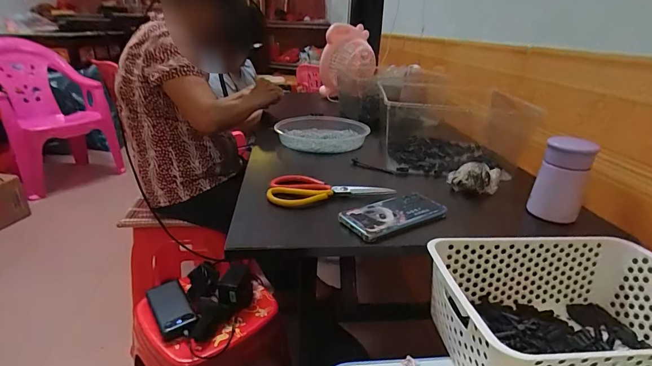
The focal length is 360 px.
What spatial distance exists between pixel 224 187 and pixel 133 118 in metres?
0.320

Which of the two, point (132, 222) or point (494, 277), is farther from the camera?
point (132, 222)

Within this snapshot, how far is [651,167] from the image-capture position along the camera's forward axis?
0.542 m

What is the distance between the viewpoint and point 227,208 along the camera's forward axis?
1021 millimetres

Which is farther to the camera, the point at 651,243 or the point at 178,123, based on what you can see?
the point at 178,123

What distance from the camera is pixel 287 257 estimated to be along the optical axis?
50.8 cm

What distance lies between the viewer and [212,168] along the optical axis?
106.5 centimetres

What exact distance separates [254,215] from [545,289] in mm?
478

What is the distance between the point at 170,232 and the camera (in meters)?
1.081

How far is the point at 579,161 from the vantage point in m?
0.562

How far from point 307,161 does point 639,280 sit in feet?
2.018

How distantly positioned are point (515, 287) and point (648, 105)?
34.3 cm

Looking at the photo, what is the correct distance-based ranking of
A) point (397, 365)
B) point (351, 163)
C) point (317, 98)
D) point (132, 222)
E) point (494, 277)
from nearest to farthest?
point (397, 365), point (494, 277), point (351, 163), point (132, 222), point (317, 98)

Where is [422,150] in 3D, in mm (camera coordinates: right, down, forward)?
(240, -82, 901)

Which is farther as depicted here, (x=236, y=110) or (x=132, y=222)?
(x=132, y=222)

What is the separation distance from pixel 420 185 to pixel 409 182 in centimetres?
2.4

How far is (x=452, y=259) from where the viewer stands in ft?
1.688

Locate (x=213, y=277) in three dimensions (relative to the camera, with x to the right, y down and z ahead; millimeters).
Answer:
(-267, 224, 862)

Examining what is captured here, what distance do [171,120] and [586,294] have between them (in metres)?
1.006

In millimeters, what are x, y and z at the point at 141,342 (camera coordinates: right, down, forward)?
(-398, 345, 783)

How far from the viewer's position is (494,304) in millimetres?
539

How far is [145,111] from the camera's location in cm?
102.6

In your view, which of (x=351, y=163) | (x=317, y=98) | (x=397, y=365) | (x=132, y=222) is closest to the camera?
(x=397, y=365)
